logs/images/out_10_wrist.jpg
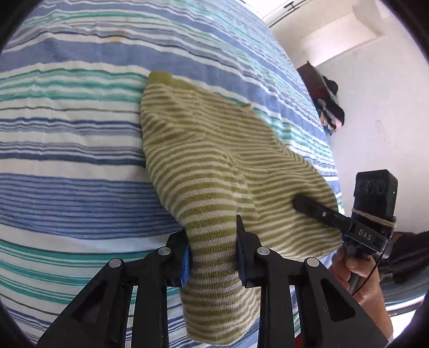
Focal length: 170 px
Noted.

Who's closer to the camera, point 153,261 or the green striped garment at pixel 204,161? Point 153,261
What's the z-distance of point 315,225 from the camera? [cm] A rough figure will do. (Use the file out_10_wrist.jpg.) Roughly 17 centimetres
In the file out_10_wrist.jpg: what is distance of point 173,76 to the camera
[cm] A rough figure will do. Roughly 18 centimetres
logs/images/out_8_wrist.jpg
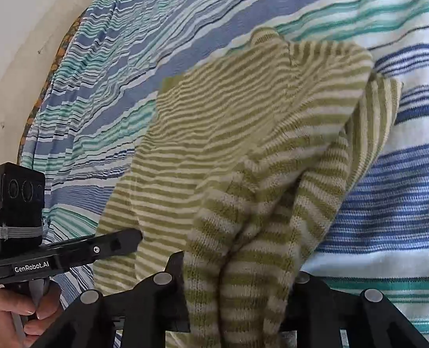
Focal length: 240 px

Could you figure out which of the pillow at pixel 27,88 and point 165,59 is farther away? The pillow at pixel 27,88
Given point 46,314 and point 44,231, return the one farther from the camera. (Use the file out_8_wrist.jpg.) Point 44,231
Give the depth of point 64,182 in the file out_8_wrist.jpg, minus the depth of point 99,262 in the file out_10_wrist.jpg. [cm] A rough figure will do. 53 centimetres
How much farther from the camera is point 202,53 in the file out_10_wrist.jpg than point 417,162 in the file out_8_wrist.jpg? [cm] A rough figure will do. 15 centimetres
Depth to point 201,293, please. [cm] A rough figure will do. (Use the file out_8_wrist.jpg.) Roughly 8 centimetres
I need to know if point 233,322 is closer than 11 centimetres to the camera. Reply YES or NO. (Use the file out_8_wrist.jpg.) YES
